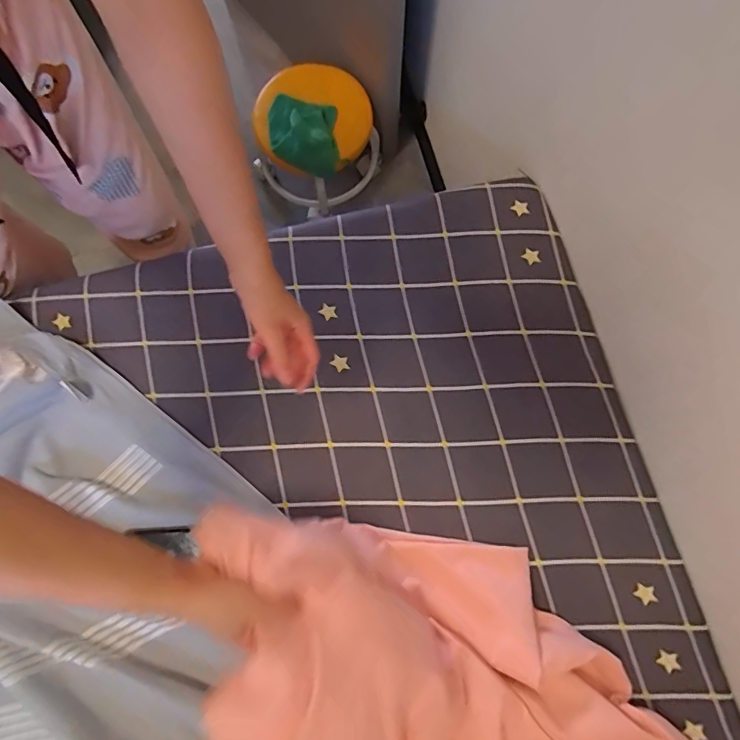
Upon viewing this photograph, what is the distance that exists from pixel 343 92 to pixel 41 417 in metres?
0.855

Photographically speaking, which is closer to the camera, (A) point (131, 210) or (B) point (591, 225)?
(B) point (591, 225)

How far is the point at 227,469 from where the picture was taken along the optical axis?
606 mm

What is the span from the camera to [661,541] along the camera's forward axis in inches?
22.67

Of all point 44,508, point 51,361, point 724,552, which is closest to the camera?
point 44,508

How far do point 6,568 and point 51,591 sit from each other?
0.106ft

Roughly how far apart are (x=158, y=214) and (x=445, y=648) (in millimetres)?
705

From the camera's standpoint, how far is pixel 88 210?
65.8 cm

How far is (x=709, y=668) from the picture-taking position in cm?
54.4

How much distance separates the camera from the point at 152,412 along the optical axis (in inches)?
24.54

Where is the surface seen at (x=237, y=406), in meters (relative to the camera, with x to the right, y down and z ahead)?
(-0.179, 0.049, 0.631)

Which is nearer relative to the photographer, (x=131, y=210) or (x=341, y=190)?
(x=131, y=210)

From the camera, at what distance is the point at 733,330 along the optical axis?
0.467 m

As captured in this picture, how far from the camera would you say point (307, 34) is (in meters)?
1.060

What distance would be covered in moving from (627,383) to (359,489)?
14.74 inches

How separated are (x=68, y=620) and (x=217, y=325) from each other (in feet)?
1.311

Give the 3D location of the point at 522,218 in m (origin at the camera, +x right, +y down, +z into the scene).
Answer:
(0.218, -0.217, 0.672)

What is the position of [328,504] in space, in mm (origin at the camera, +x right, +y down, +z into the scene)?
(-54, 172, 600)

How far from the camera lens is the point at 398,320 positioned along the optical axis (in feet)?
2.139

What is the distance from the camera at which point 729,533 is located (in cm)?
52.7

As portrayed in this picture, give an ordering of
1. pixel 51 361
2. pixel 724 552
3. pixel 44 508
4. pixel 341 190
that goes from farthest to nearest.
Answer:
pixel 341 190, pixel 51 361, pixel 724 552, pixel 44 508

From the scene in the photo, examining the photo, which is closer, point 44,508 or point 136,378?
point 44,508

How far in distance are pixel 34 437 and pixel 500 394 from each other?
2.014 feet
